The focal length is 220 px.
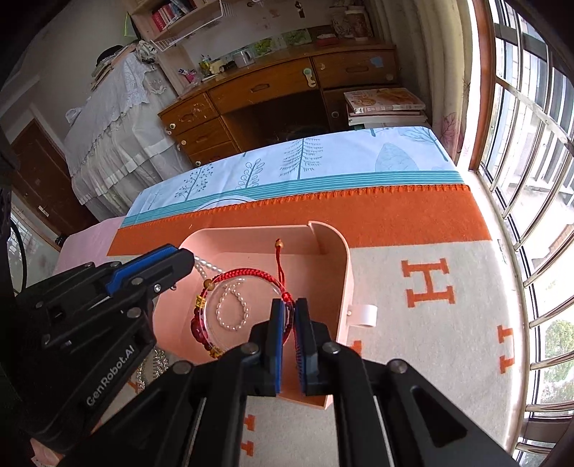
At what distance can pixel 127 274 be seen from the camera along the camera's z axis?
10.6cm

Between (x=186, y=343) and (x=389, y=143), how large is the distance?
0.365 meters

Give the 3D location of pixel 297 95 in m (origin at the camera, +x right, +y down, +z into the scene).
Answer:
(0.050, -0.742, 0.889)

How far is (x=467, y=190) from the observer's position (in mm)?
187

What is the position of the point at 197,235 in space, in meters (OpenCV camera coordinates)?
(-0.096, -0.013, 0.220)

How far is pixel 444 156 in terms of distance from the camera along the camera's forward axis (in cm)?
22.6

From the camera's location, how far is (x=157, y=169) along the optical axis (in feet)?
3.524

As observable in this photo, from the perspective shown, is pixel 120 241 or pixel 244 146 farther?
pixel 244 146

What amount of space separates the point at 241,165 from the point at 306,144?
116 mm

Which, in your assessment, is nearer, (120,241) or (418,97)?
(120,241)

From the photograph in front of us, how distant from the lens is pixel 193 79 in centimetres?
98.1

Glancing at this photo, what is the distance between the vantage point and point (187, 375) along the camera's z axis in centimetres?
6.2

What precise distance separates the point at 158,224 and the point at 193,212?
8.9 cm

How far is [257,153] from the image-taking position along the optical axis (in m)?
0.355

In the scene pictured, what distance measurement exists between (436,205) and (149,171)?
1.448 metres

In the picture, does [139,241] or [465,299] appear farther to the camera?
[139,241]

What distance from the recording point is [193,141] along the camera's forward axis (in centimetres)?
103.8

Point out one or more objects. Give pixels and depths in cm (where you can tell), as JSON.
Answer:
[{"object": "pink tray", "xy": [337, 273]}, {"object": "pearl strand", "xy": [200, 266]}, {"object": "red cord bracelet", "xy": [248, 275]}, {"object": "orange-and-cream blanket", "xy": [413, 223], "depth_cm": 19.4}]
